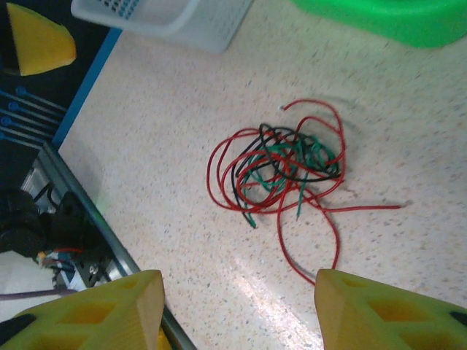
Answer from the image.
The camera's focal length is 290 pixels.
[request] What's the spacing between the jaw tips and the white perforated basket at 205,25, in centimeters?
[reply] 33
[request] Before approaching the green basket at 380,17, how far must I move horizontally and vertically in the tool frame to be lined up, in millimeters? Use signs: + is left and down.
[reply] -100, -85
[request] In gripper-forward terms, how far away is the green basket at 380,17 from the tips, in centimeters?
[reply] 16
